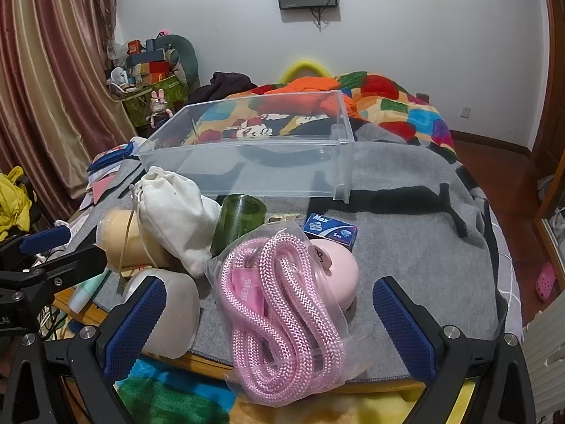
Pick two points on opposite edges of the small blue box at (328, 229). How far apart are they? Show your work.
Physical size ≈ 5.1 cm
Endpoints: (305, 223), (356, 238)
Size in pixels = sqrt((356 - 305)^2 + (238 - 223)^2) = 53 px
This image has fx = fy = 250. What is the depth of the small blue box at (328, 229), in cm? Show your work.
Depth = focal length * physical size / size in pixels = 250 * 5.1 / 53 = 24.1 cm
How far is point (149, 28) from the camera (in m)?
1.542
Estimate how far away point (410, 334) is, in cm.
6.7
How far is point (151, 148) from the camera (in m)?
0.298
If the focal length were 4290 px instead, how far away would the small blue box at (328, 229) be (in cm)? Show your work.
Depth = focal length * physical size / size in pixels = 4290 * 5.1 / 53 = 412.8 cm
